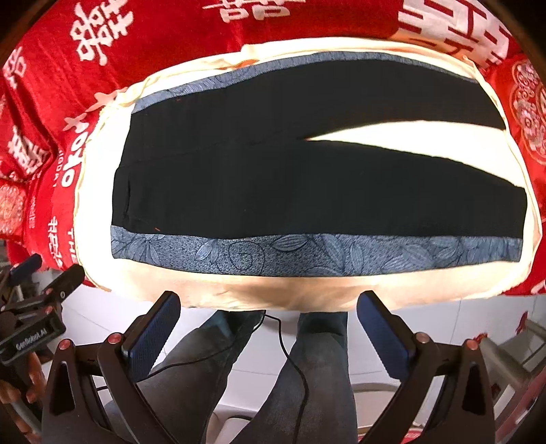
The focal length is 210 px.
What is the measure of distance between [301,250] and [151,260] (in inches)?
9.45

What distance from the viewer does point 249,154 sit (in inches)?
10.91

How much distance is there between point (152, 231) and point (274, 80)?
318 millimetres

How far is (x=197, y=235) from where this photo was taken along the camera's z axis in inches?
11.32

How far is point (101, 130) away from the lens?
0.380 meters

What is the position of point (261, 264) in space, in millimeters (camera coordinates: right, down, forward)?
(-9, 43, 272)

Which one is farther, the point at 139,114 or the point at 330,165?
the point at 139,114

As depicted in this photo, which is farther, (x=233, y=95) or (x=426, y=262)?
(x=233, y=95)

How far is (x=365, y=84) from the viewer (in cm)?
24.0

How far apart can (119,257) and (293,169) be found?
341 millimetres

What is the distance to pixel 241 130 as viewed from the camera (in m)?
0.285

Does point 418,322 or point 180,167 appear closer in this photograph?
point 180,167

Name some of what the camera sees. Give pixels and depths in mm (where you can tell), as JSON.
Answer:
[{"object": "tiled floor", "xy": [441, 317]}, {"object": "pants", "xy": [273, 191], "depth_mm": 265}]

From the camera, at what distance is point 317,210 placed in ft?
0.824

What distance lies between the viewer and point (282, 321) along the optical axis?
81.1 centimetres

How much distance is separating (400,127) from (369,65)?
134mm

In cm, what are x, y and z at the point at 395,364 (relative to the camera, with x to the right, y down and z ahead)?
(5.3, 5.6, 6.3)

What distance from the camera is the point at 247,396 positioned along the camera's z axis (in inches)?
34.14
